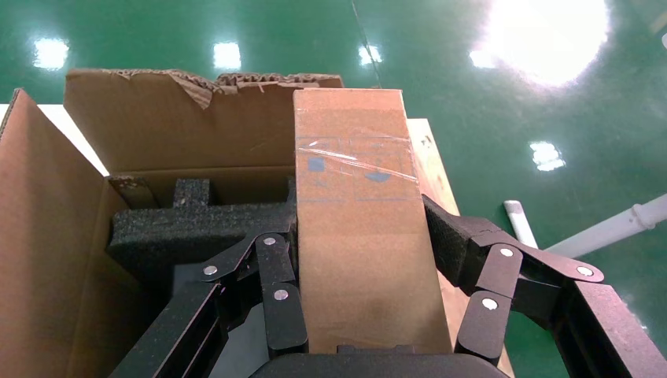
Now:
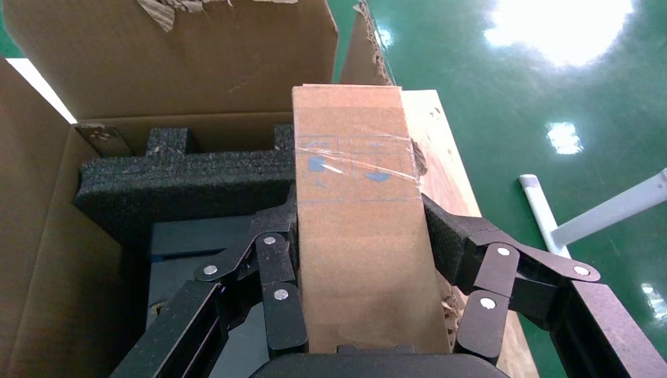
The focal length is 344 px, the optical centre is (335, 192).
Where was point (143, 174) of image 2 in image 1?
[171, 225]
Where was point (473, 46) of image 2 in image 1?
[461, 75]
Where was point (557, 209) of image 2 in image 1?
[539, 234]
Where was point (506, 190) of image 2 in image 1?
[491, 216]
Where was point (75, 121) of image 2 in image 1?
[108, 174]
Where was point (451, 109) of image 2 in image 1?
[440, 137]
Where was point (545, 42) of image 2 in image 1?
[528, 72]
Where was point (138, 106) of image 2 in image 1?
[166, 162]
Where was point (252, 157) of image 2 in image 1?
[269, 209]
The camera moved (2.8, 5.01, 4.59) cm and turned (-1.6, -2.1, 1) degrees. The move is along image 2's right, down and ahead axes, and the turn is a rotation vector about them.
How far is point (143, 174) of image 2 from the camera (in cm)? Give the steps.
Same point in image 1: (171, 225)
Lens distortion: small
With the camera's turn undone = (171, 225) rotated by (1.6, 2.1, -1) degrees = (187, 218)
Parallax in x = 187 - 143 = 44 px
Pixels from centre = 187 - 335 = -148 px
Depth = (focal length * move right - pixels from centre * move ahead) / parallax = (344 * 2.8 - (-148) * 4.59) / 44 = (963.2 - (-679.32)) / 44 = 1642.52 / 44 = 37.3 cm
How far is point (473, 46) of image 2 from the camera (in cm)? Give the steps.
Same point in image 1: (461, 75)
Lens distortion: small
With the camera's turn undone = (461, 75) rotated by (1.6, 2.1, -1) degrees = (475, 60)
Parallax in y = 60 - 46 = 14 px
Pixels from centre = 60 - 192 = -132 px
Depth = (focal length * move down - pixels from centre * move ahead) / parallax = (344 * 5.01 - (-132) * 4.59) / 14 = (1723.44 - (-605.88)) / 14 = 2329.32 / 14 = 166.4 cm
